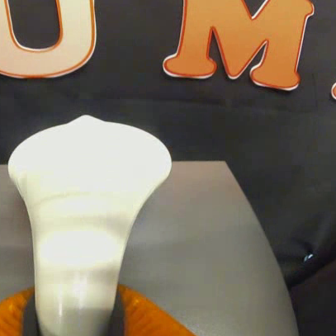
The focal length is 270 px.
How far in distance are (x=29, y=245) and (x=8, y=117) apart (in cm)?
58.7

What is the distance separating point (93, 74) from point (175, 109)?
20.5cm

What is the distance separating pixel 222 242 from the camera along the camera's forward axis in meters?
0.219

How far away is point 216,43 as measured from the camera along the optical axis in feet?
1.703

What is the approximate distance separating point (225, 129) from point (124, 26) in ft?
1.165

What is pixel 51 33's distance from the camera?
1.579ft

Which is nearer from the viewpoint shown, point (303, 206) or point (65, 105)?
point (65, 105)

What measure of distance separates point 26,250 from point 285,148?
0.702 metres

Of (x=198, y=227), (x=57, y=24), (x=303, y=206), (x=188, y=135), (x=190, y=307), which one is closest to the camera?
(x=190, y=307)

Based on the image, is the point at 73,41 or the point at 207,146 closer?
the point at 73,41

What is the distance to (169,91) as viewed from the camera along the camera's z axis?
590 millimetres

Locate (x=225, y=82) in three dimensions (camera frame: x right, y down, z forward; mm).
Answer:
(142, -216, 584)

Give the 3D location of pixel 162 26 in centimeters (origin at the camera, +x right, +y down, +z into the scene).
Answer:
(1.6, -32.9, 49.0)

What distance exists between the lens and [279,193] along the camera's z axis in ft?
2.593

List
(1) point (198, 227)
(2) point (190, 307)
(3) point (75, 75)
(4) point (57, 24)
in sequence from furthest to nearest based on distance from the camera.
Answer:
(3) point (75, 75) > (4) point (57, 24) > (1) point (198, 227) > (2) point (190, 307)

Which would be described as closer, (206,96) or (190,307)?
(190,307)

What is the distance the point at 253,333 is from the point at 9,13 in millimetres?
711

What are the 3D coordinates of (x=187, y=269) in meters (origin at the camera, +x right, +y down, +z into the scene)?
(0.019, 0.086, 0.192)

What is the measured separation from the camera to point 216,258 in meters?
0.204

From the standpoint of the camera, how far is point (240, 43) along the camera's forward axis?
521mm

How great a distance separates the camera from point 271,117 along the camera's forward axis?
0.648 meters

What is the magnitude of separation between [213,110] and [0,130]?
0.574m

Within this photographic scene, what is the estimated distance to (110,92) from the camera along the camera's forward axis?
58.4 centimetres
